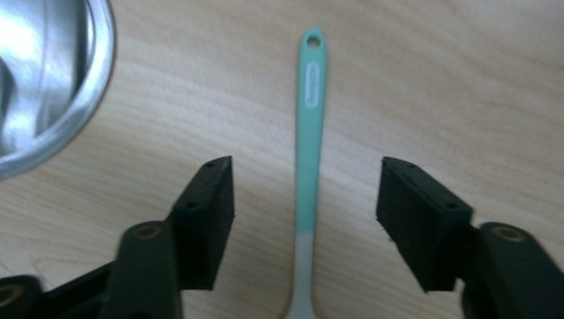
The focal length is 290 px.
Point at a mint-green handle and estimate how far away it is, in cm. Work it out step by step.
Pixel: (311, 68)
Endpoints: (306, 230), (314, 29)
Size in pixels = sqrt((314 - 306)^2 + (230 - 29)^2) = 201 px
Actual size: about 10.9 cm
Depth = focal length * actual size / size in pixels = 290 * 10.9 / 201 = 15.7 cm
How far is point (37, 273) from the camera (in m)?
0.148
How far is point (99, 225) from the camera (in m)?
0.151
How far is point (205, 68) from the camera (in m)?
0.159
